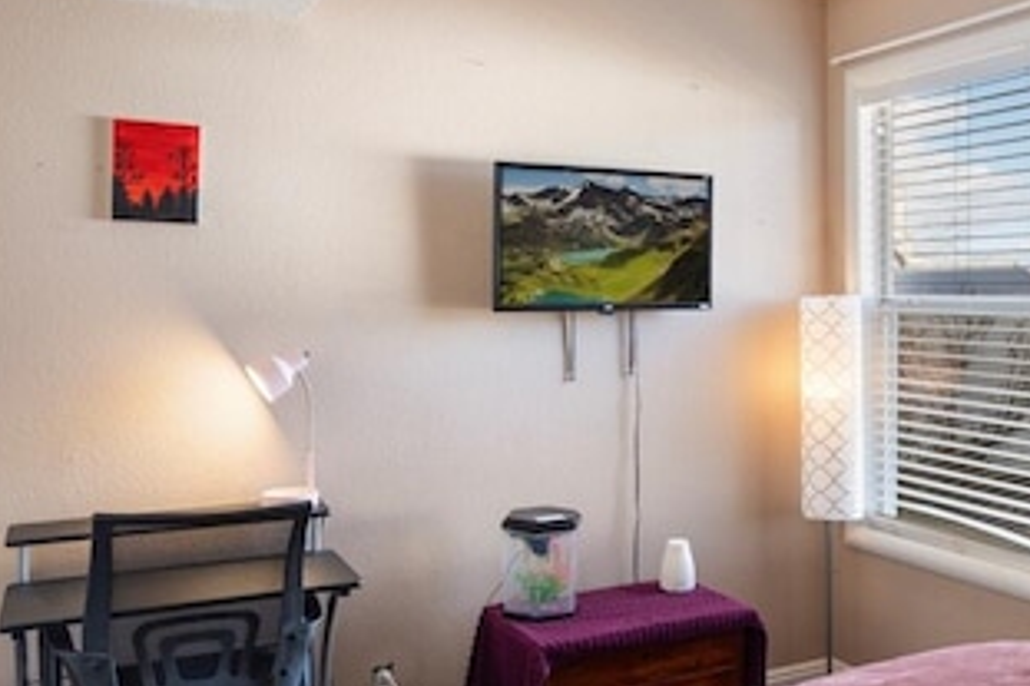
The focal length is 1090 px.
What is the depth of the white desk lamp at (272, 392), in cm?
288.1
